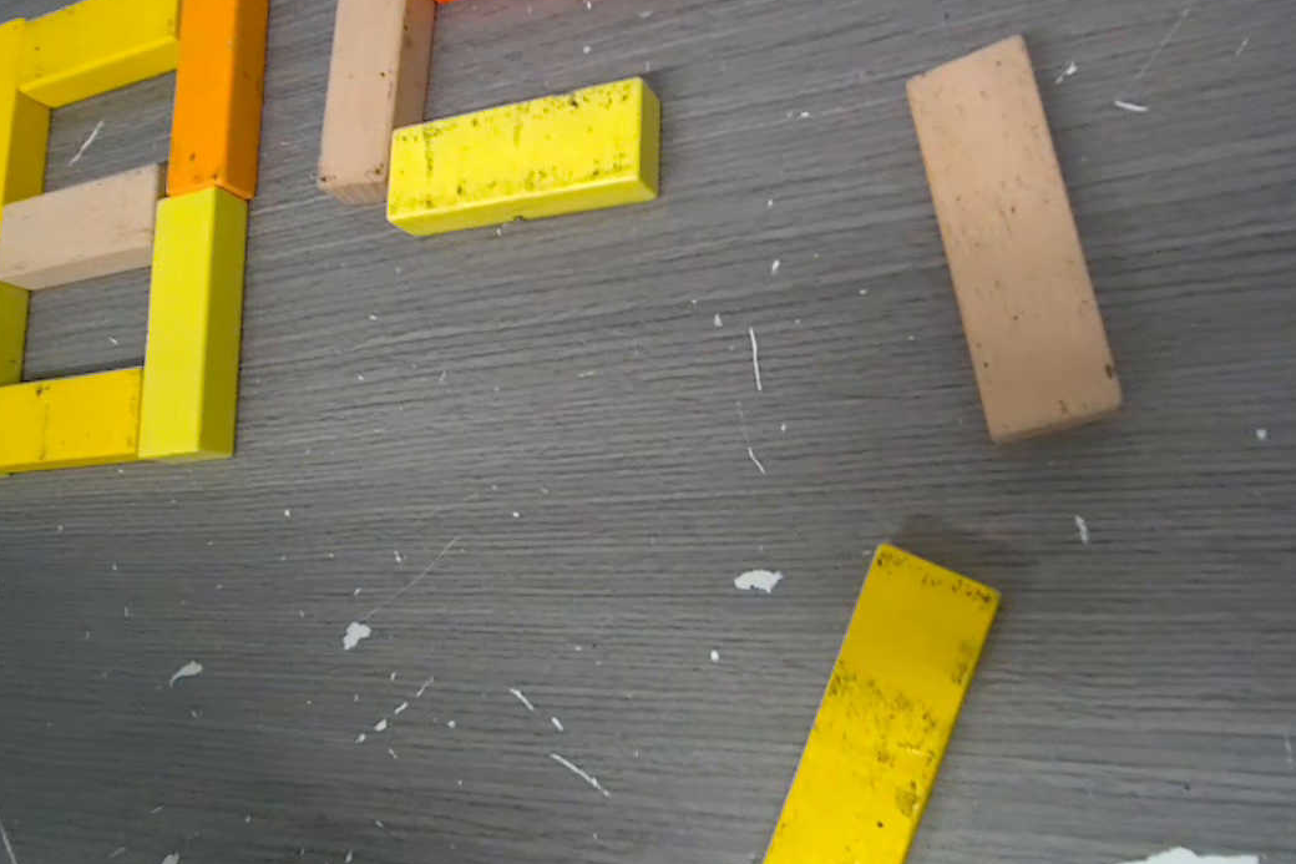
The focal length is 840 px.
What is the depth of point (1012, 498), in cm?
20.6
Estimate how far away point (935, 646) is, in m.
0.195
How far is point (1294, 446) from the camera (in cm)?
18.5
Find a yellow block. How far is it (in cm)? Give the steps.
Location: (872, 759)
Edges: (806, 741), (934, 787)
Span in the image = sqrt((934 - 806)^2 + (787 - 741)^2) = 136 px
True span: about 3.1 cm
Distance = focal length * true span / span in the image = 840 * 3.1 / 136 = 19.1 cm
